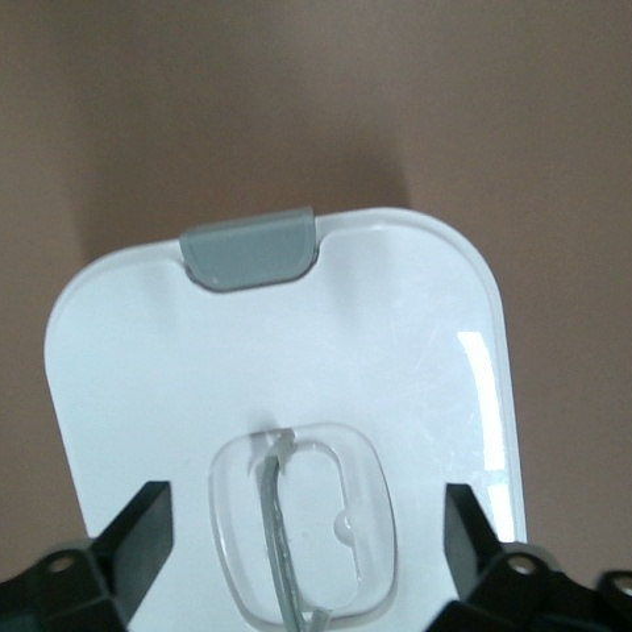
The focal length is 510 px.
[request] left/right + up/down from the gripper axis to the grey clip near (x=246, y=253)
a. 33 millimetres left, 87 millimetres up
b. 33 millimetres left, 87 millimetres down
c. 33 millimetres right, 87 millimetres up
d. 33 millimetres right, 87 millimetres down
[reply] a
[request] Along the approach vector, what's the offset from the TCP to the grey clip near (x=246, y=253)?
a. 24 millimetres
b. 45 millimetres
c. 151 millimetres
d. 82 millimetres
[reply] d
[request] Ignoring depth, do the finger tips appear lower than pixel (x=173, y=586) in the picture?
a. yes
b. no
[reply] b
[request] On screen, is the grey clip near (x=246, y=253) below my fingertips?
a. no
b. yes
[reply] a
